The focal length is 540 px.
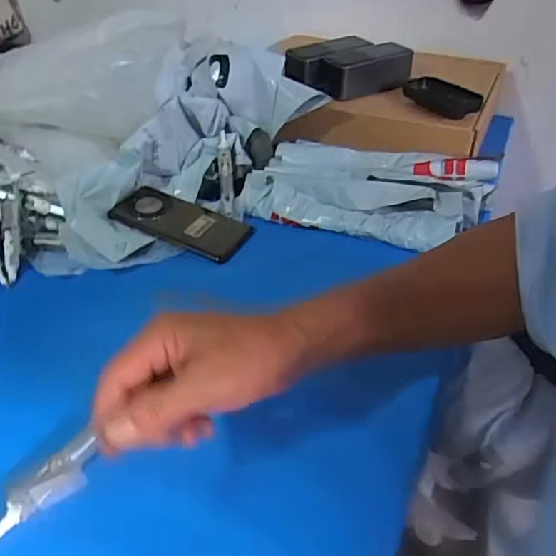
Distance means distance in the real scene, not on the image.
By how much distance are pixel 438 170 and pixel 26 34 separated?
958mm

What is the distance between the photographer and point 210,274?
60.4 centimetres

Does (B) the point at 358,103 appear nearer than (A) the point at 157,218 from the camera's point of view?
No

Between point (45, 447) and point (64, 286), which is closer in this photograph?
point (45, 447)

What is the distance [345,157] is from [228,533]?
1.546 ft

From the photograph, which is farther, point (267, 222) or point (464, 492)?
point (464, 492)

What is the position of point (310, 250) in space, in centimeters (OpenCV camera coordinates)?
(3.8, -3.2, 62.8)

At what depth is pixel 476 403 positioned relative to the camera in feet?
3.302

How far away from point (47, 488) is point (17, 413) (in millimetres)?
101

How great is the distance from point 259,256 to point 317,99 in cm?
21.0

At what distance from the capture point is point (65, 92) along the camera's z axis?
0.787 metres

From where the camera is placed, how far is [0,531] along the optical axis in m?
0.376

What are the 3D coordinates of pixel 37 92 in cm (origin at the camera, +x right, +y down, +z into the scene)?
(-34.9, -27.0, 78.6)

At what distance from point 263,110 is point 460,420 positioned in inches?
26.34

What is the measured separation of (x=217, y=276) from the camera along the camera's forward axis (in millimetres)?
606

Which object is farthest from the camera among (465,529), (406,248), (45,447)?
(465,529)

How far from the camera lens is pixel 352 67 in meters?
0.709

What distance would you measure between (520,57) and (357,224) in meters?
0.433

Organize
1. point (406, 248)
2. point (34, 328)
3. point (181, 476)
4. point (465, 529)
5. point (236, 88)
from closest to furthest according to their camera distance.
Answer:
point (181, 476) → point (34, 328) → point (406, 248) → point (236, 88) → point (465, 529)

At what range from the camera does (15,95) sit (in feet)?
2.565

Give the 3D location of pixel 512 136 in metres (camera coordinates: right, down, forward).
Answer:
(0.364, -0.220, 0.842)

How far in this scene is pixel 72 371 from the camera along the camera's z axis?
1.663 ft

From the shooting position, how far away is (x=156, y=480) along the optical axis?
0.389 meters
